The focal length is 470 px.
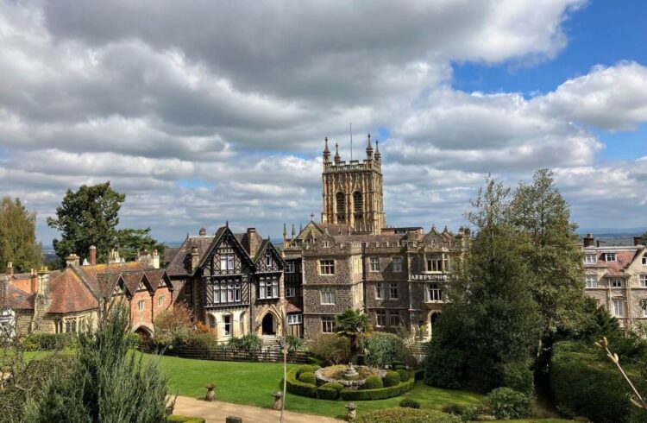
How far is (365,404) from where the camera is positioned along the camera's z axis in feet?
76.9

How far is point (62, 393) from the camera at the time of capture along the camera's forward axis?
11.1m

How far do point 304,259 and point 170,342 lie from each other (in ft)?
49.4

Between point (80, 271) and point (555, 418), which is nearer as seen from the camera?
point (555, 418)

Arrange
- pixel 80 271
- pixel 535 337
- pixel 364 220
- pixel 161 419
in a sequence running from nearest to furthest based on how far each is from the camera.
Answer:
1. pixel 161 419
2. pixel 535 337
3. pixel 80 271
4. pixel 364 220

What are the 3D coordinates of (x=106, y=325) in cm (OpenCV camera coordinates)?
(-546, 285, 1186)

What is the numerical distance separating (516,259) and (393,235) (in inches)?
804

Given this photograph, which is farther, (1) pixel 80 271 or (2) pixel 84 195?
(2) pixel 84 195

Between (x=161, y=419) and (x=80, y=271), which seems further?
(x=80, y=271)

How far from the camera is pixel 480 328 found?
27.5 m

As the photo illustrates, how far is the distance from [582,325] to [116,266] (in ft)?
117

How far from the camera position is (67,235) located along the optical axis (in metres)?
57.7

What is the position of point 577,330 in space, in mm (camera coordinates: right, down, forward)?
(16351, 7634, 30344)

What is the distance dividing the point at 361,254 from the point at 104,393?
35748 mm

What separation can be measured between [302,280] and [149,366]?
3324 cm

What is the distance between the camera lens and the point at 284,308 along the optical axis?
1742 inches

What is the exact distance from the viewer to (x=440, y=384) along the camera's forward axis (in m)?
28.0

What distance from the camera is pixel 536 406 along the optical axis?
23328 mm

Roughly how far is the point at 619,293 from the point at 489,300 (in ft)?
91.0

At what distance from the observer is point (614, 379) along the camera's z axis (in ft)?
65.3

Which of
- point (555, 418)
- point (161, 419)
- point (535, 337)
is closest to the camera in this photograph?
point (161, 419)

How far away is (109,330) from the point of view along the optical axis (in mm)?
11766

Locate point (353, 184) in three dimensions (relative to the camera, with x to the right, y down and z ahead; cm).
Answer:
(473, -432, 7494)
